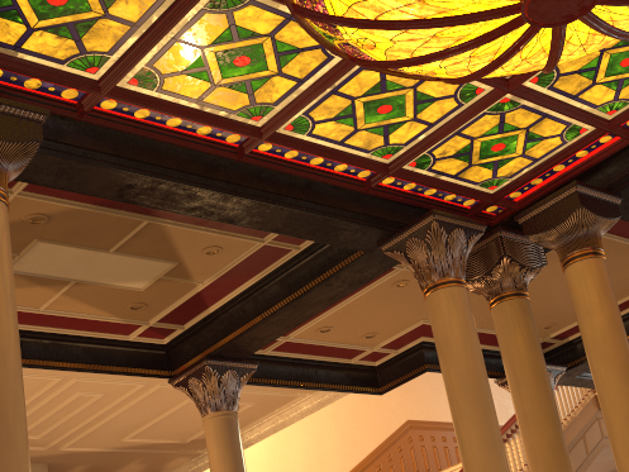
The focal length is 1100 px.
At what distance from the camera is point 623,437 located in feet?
26.9

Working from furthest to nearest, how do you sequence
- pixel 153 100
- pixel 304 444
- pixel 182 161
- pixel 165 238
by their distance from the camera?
pixel 304 444 > pixel 165 238 > pixel 182 161 > pixel 153 100

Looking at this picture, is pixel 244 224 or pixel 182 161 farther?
pixel 244 224

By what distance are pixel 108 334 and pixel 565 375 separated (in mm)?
6144

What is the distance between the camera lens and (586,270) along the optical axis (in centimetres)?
877

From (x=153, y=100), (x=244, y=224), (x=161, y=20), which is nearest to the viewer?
(x=161, y=20)

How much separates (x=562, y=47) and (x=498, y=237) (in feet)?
9.69

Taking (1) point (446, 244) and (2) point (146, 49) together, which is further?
(1) point (446, 244)

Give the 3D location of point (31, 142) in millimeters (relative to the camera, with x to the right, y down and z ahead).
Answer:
(-1619, -524, 6576)

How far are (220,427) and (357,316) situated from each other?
184cm

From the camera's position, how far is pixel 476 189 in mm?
9274

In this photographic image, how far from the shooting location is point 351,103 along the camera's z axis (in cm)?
774

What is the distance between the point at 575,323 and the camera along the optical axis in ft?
42.6

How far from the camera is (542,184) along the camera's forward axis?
30.9 feet

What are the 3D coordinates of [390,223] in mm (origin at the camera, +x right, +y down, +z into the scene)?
(633, -98, 9039)

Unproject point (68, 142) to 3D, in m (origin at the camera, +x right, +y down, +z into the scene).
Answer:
(-1.54, -0.58, 7.23)

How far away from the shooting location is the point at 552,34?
6409mm

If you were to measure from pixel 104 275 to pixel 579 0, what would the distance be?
16.4 feet

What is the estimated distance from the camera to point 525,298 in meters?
9.38

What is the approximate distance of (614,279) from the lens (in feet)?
39.0

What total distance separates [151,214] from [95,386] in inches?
164

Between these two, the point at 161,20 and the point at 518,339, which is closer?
the point at 161,20

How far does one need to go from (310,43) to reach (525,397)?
3.67 metres
